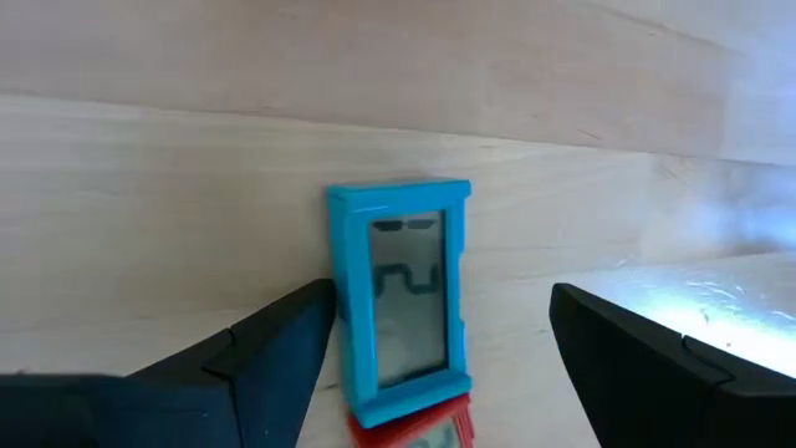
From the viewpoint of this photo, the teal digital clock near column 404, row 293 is 10 centimetres away.
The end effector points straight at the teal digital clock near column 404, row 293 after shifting 1 centimetre to the left and 1 centimetre up.
